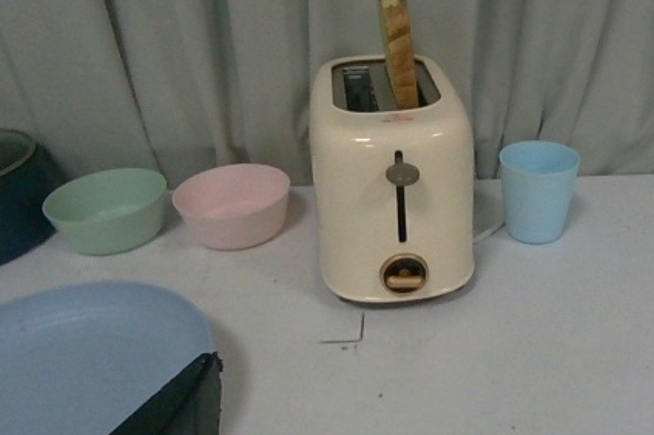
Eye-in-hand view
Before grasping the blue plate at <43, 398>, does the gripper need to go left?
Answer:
yes
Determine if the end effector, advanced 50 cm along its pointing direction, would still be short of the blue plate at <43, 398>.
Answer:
no
